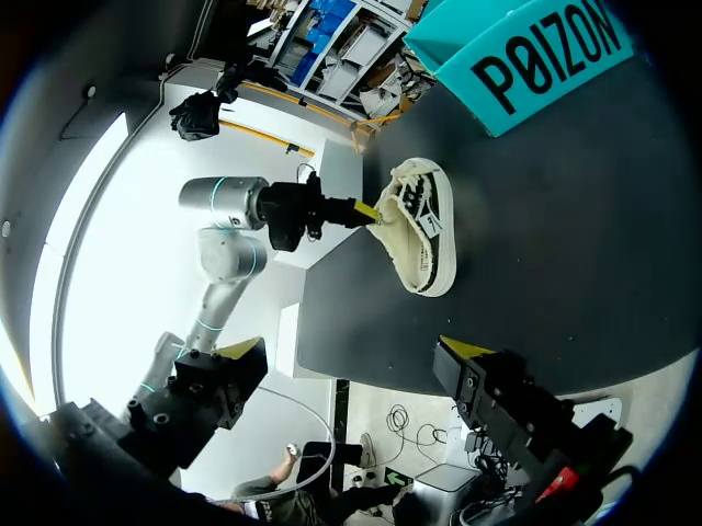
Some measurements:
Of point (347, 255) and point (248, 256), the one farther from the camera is point (347, 255).
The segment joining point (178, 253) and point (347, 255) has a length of 5ft.
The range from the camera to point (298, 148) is 5ft.
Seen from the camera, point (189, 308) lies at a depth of 4ft.
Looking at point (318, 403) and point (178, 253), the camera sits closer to point (178, 253).
